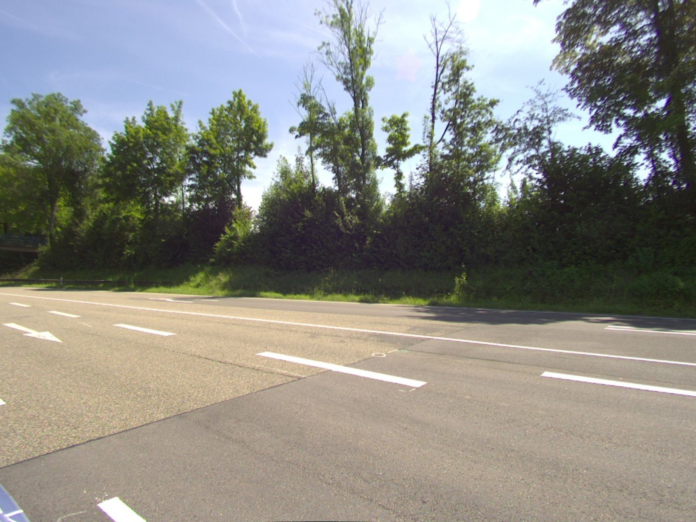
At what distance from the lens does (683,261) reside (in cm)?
1556

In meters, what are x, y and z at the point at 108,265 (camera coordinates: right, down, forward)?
(-23.94, 0.39, 42.11)

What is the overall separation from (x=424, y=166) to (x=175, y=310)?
542 inches

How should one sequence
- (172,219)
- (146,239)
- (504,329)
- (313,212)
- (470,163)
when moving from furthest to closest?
(146,239)
(172,219)
(313,212)
(470,163)
(504,329)

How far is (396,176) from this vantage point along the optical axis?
81.0ft

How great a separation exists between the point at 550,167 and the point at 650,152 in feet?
11.7

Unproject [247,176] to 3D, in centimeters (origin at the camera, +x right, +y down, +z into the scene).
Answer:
(-884, -720, 3758)

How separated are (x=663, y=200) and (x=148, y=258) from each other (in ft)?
121

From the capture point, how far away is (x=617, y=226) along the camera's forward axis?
57.8ft

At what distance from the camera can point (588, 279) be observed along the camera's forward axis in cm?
1652

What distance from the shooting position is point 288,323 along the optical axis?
10.7m

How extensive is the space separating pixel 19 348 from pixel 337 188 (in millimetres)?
22740

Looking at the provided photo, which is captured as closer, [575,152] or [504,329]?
[504,329]

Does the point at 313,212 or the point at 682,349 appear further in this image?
the point at 313,212

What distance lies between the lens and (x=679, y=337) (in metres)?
7.97

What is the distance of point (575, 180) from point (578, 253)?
2.94 metres

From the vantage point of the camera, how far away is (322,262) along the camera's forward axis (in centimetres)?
2497

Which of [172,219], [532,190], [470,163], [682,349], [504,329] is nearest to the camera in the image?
[682,349]

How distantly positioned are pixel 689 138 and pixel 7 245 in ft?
251

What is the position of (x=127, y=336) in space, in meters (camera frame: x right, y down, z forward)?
(-4.84, 1.60, 9.27)

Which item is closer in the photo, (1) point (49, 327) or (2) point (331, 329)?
(2) point (331, 329)

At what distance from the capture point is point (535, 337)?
8.42m

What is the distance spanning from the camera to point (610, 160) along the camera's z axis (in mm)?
18034
